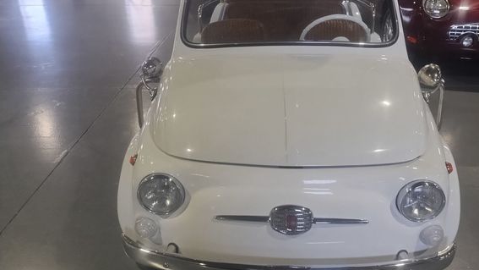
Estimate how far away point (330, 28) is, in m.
2.185
